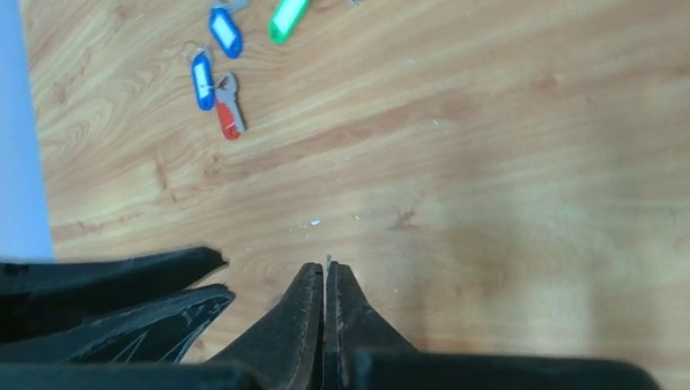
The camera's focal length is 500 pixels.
Prompt: hey which is further back, the surface at (251,354) or the surface at (627,75)
Response: The surface at (627,75).

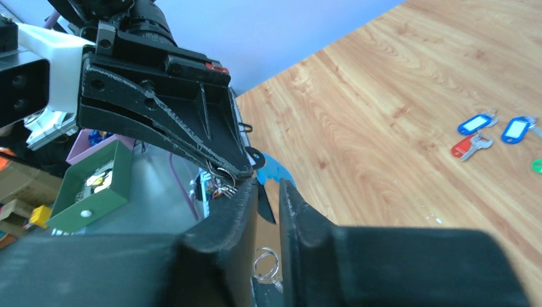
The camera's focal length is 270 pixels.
Prompt: hey which is further back, the surface at (101,135) or the surface at (39,177)
Response: The surface at (39,177).

